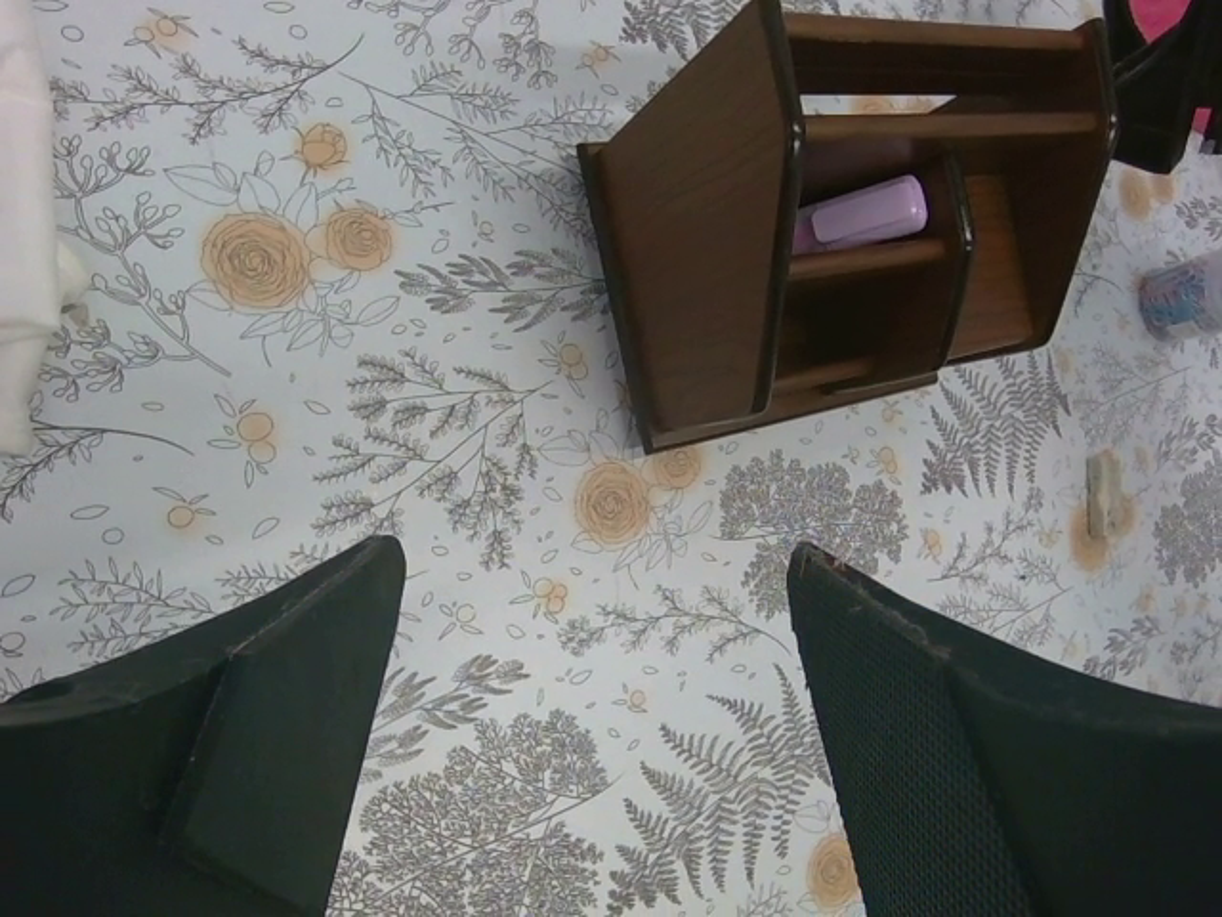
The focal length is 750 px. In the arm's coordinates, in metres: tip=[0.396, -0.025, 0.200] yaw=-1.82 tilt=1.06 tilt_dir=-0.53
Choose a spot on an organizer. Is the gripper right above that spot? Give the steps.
Organizer: at (745, 335)
Spot straight below the gripper: (401, 552)
Offset right in the picture ~ 0.101 m
Offset up in the picture ~ 0.080 m
Picture right, in the arm's axes = (cos(yaw), sin(yaw)) = (cos(-1.82), sin(-1.82)) = (-0.247, -0.969)
Picture up, in the arm's axes = (-sin(yaw), cos(yaw)) = (0.969, -0.247)
Move = offset right * picture right + offset up * picture up = 0.101 * (-0.247, -0.969) + 0.080 * (0.969, -0.247) = (0.053, -0.118) m
Target = tip + move = (0.396, -0.025) + (0.053, -0.118) = (0.449, -0.143) m
Length of the move = sqrt(0.053**2 + (-0.118)**2) = 0.129 m
Lined up (within 0.02 m)? 0.129 >= 0.02, so no
